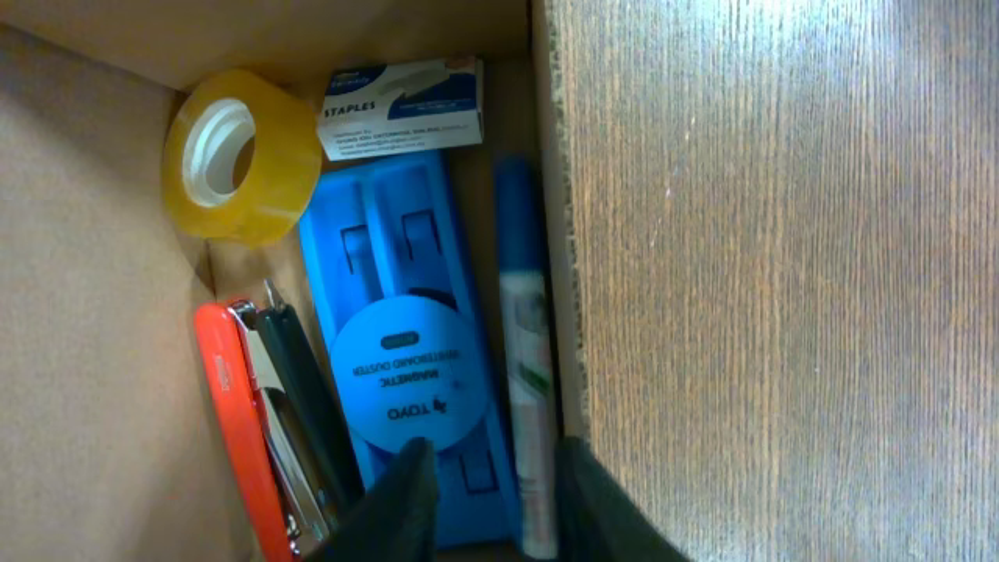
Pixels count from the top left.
sideways move needed to align with the blue plastic moulding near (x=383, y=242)? No need to be exact.
Left 4 centimetres
What's the distance from my viewpoint to the round label? No need to be exact.
About 17 centimetres
Given the wrist camera frame, should the end effector be moved up or down to point directly at the blue plastic moulding?
Up
How far must the arm move sideways so the gripper is aligned with the round label? No need to be exact.
Left 3 centimetres
How much up or down, in tool terms, separates the jaws' aim from the blue cap? No need to be exact.
Up 2 centimetres
Measured only along the gripper's pointing direction, how far away from the fingertips is the blue cap? No need to be exact.
About 8 centimetres
What is the forward (approach-axis) distance from the jaw tips to the blue plastic moulding? No need to be exact.
About 9 centimetres
